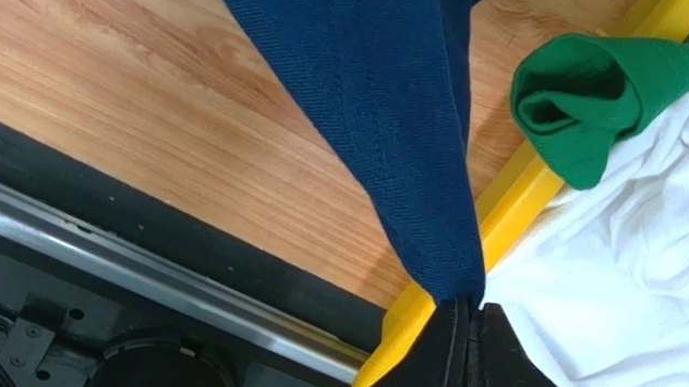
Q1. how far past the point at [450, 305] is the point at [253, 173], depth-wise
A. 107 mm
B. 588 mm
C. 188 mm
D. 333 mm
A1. C

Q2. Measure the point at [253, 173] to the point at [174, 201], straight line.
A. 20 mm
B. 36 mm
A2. B

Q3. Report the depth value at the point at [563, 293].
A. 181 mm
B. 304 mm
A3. B

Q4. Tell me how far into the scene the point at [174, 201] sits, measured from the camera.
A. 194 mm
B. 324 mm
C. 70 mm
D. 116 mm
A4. B

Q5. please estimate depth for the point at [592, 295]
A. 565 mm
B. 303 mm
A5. B

